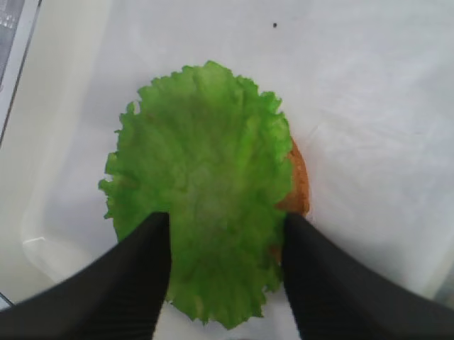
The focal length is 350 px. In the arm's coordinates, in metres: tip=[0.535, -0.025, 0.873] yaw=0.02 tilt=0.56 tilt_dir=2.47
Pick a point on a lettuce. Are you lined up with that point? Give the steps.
Lettuce: pixel (201, 191)
Where the gripper would land: (254, 216)
Error right in the picture ≈ -0.026 m
Error up in the picture ≈ 0.009 m
Picture right, in the arm's axes = (cos(yaw), sin(yaw)) = (cos(0.02), sin(0.02)) = (1.000, 0.020)
Picture up, in the arm's axes = (-sin(yaw), cos(yaw)) = (-0.020, 1.000)
Move = error right * picture right + error up * picture up = -0.026 * (1.000, 0.020) + 0.009 * (-0.020, 1.000) = (-0.026, 0.008) m
New position = tip + move = (0.535, -0.025) + (-0.026, 0.008) = (0.509, -0.017) m
Length of the move = sqrt((-0.026)^2 + 0.008^2) = 0.027 m
Lined up (within 0.02 m)? 0.027 >= 0.02, so no
